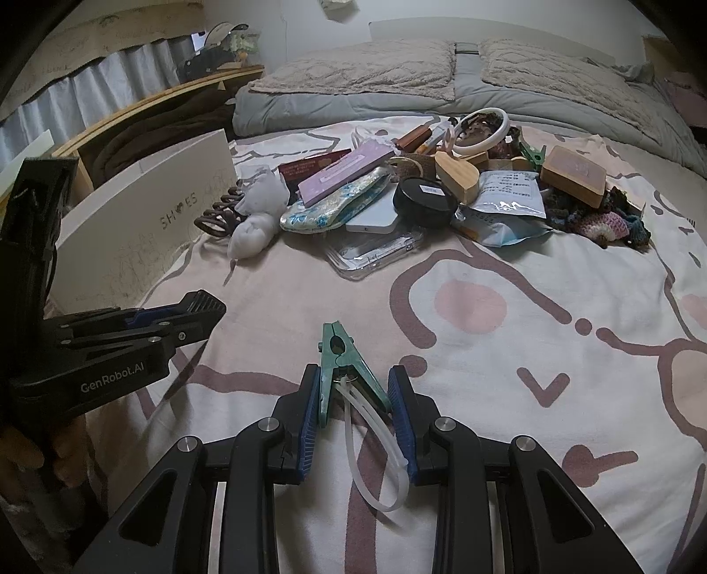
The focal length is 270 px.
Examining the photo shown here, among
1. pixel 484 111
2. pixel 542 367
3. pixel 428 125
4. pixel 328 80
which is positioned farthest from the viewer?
pixel 328 80

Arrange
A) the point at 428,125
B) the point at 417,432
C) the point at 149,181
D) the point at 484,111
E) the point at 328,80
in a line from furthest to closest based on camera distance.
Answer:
the point at 328,80, the point at 428,125, the point at 484,111, the point at 149,181, the point at 417,432

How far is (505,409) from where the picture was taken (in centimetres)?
10.0

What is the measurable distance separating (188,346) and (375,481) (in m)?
0.149

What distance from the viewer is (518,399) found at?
10.2 cm

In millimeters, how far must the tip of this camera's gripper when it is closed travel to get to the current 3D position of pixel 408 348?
29

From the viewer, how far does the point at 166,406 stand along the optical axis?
0.127 meters

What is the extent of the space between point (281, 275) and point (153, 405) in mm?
132

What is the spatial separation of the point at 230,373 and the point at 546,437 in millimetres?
162

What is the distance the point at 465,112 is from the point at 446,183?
652mm

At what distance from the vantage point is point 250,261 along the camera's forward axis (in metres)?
0.219

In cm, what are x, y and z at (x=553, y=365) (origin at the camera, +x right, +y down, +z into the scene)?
(10.0, 3.1, 11.0)

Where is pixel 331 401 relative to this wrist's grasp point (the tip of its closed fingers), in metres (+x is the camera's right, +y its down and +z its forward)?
(-0.012, 0.006, -0.016)

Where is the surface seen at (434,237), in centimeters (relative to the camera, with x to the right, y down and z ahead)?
(5.8, -4.9, 19.3)

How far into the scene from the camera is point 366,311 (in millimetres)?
156

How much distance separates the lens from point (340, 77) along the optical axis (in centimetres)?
64.9

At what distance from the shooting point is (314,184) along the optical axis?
0.242 m

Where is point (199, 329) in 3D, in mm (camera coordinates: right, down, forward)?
(-96, 16, 146)

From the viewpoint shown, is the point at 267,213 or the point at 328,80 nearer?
the point at 267,213

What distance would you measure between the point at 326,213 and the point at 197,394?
0.150m

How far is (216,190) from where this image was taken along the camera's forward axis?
311 millimetres

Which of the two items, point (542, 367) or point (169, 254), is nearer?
point (542, 367)

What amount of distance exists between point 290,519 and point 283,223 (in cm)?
20.4

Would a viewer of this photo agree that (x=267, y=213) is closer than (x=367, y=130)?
Yes

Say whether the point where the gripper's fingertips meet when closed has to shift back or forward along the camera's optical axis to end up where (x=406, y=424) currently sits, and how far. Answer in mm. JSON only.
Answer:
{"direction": "back", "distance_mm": 50}

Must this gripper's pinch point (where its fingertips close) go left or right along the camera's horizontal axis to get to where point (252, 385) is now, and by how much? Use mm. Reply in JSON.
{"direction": "left", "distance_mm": 55}

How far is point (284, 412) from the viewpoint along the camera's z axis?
0.086 m
